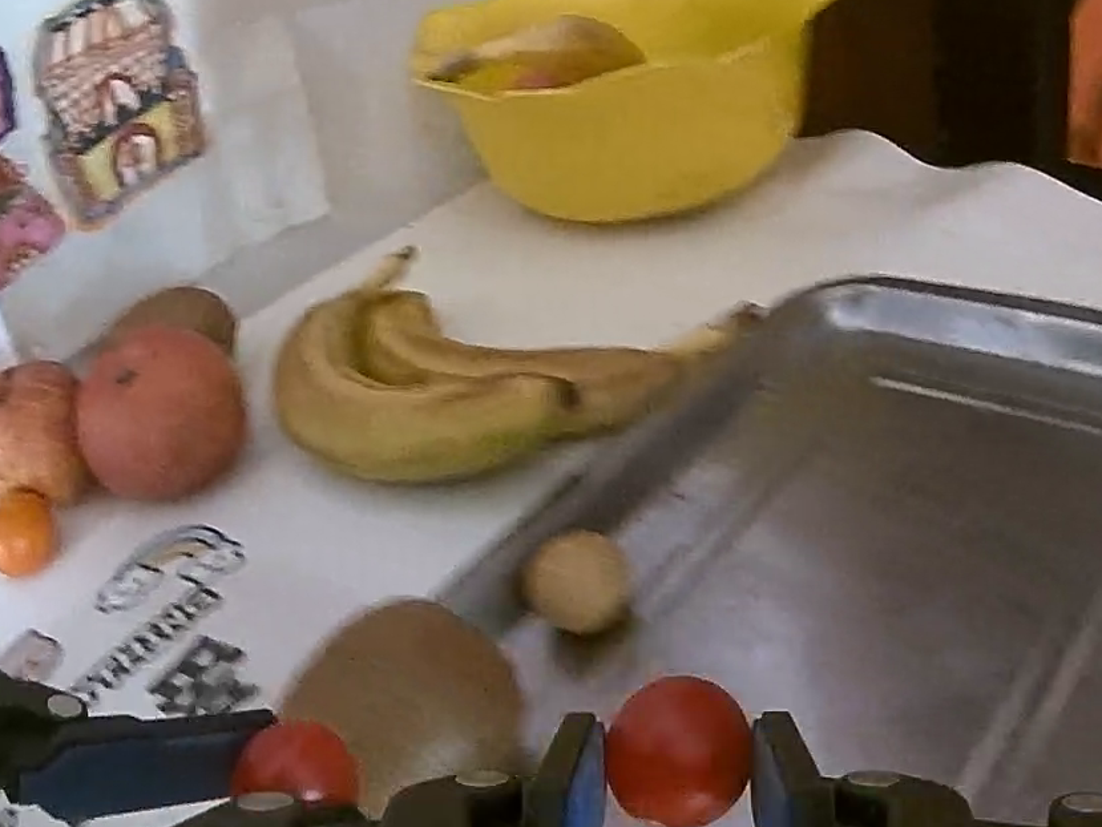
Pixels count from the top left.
Suppose something hits the small round tan fruit at x=581, y=579 on the side opposite the brown kiwi. Does the small round tan fruit at x=581, y=579 move left or right in the image? Left
From which side of the photo should a sideways-moving cover start so that the brown kiwi stays visible longer than the small round tan fruit at x=581, y=579, right or left? Right
